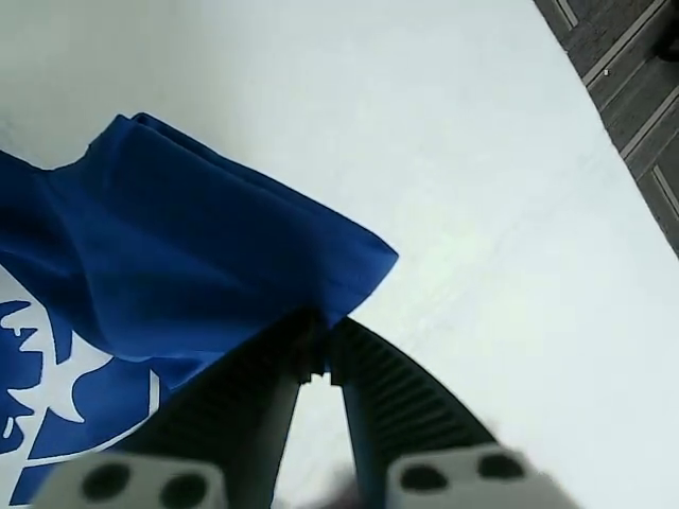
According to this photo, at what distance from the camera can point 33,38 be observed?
22.9 cm

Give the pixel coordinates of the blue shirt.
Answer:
[191, 255]

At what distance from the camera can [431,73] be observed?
29.7cm

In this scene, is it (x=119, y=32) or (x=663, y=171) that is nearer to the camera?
(x=119, y=32)

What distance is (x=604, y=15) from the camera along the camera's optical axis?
1302 millimetres

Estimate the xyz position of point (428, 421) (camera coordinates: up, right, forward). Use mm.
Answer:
(-33, 18, 92)

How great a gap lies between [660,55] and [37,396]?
1.700 metres

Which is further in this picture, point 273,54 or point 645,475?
point 645,475

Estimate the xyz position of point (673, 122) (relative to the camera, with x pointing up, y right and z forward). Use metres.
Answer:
(0.371, 1.004, 1.424)

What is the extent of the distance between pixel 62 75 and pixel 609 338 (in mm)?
394

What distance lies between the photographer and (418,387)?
104 millimetres

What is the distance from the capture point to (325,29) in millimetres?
274

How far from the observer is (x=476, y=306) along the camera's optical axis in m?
0.323

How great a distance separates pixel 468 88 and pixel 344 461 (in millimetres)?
247

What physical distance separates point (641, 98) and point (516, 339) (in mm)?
1369

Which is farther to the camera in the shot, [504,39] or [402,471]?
[504,39]

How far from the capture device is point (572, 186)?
340 mm

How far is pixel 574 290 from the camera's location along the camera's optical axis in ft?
1.146
